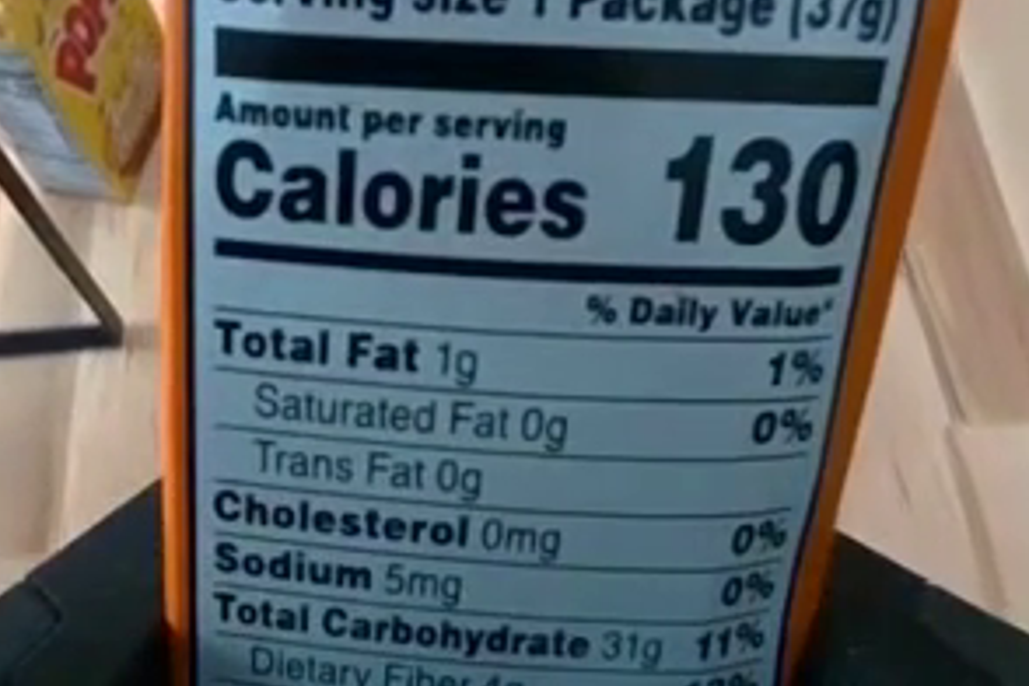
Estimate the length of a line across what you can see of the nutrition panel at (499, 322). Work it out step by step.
True size ≈ 3.7 cm
Edges: (192, 313), (850, 334)
Size in pixels = √((850 − 192)² + (334 − 313)²) = 658 px
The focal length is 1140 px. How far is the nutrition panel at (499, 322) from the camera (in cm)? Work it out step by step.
Depth = focal length × true size / size in pixels = 1140 × 3.7 / 658 = 6.4 cm
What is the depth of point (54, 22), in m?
0.41
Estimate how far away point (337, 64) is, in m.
0.06
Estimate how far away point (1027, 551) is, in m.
0.36
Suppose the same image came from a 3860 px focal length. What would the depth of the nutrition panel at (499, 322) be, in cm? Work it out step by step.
Depth = focal length × true size / size in pixels = 3860 × 3.7 / 658 = 21.7 cm
